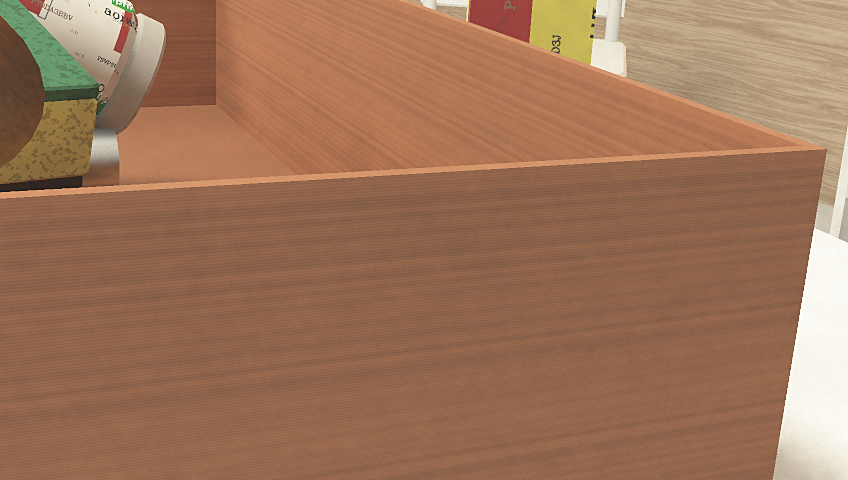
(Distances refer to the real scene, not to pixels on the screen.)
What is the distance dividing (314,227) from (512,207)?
1.80 inches

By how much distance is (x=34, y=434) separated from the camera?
9.28 inches

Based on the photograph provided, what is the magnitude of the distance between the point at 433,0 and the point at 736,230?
2244mm

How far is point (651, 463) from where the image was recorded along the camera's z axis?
30.4cm

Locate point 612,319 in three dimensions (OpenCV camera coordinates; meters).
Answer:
(0.045, 0.019, 0.284)

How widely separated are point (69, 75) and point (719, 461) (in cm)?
27.4

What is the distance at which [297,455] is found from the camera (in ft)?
0.857

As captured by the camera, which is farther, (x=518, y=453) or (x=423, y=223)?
(x=518, y=453)

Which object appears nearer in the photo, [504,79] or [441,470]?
[441,470]

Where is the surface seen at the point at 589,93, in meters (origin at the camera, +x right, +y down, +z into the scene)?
(0.053, -0.047, 0.386)

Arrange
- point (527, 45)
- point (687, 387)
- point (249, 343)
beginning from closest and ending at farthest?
point (249, 343) → point (687, 387) → point (527, 45)

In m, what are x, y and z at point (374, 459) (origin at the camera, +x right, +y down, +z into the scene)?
(-0.011, 0.049, 0.270)

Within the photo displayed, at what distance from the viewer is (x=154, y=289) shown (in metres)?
0.236

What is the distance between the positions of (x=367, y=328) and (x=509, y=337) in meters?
0.036

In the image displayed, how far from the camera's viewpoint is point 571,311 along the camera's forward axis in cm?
27.9

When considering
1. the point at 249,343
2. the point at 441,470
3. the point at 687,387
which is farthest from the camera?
the point at 687,387

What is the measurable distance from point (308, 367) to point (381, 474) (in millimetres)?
34

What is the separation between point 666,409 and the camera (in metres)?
0.300

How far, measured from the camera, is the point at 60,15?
1.786ft

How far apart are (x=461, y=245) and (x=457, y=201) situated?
10 millimetres

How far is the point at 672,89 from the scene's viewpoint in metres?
3.441

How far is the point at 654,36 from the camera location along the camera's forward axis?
3.467m
